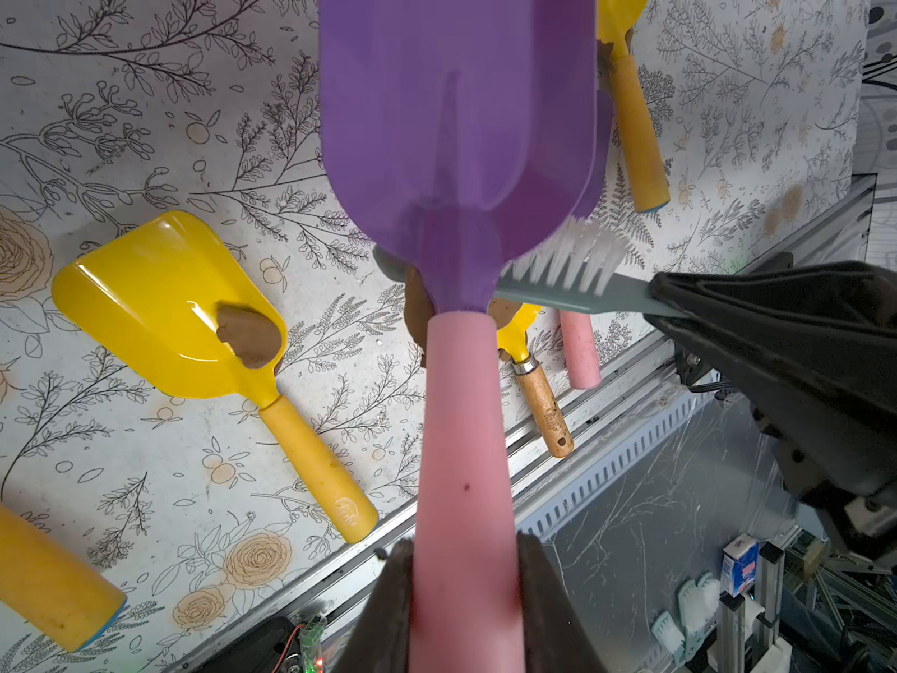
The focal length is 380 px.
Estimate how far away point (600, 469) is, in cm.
39.3
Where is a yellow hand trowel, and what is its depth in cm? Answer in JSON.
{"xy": [531, 379], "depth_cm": 29.5}
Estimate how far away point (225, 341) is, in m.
0.203
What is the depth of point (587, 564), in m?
0.424
